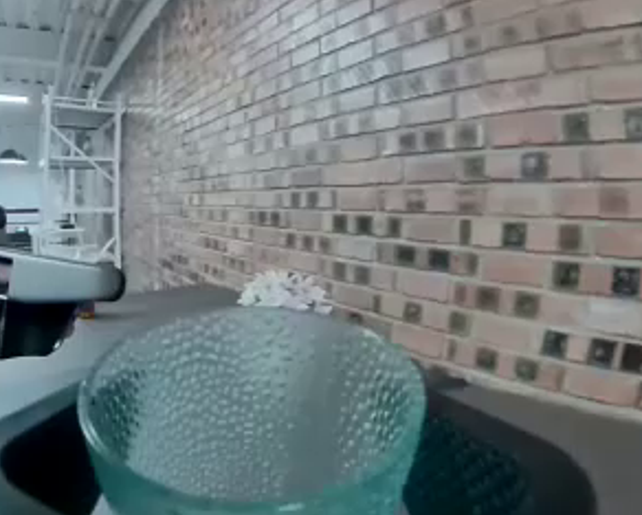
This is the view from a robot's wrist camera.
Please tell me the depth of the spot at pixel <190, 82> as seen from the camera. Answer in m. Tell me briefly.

Roughly 1.331 metres from the viewpoint.

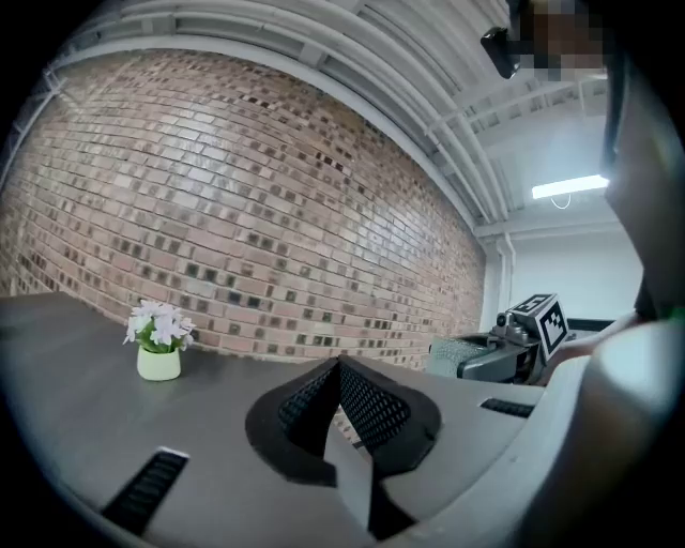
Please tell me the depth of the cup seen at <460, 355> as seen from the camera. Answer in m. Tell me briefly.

Roughly 0.146 metres from the viewpoint.

